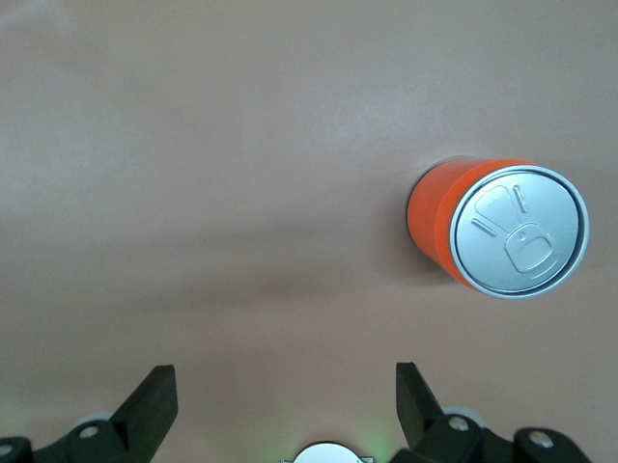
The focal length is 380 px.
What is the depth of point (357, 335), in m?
0.689
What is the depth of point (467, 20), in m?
0.583
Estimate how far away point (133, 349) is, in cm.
71.2
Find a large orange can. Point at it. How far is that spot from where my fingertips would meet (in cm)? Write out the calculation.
Where the fingertips would meet: pixel (286, 368), depth ≈ 16.4 cm
Large orange can: pixel (503, 224), depth ≈ 44.6 cm
Ahead = object depth - fingertip depth = 44.6 - 16.4 = 28.2 cm
Right of the fingertips ≈ 24.1 cm
Down from the fingertips ≈ -7.0 cm
Total distance = √(ahead² + right² + down²) = √(28.2² + 24.1² + (-7.0)²) = 37.7 cm
